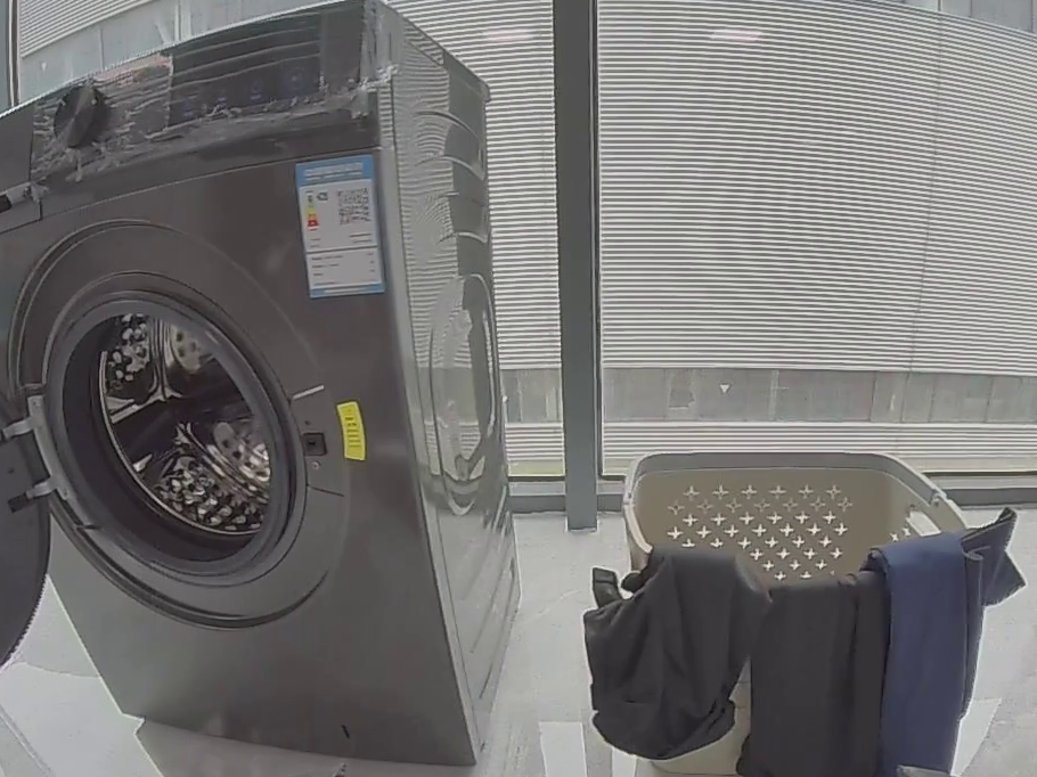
Was the camera aimed too far right to have the laundry basket at (x=788, y=516) centred?
(A) no
(B) yes
A
Which half of a mirrored copy of this photo contains the laundry basket at (x=788, y=516), right or left?
(A) right
(B) left
B
Were the dark clothes at (x=742, y=652) exchanged with an item placed at the very middle of the picture, in which direction, right or left, would the item be carried?
(A) left
(B) right
B
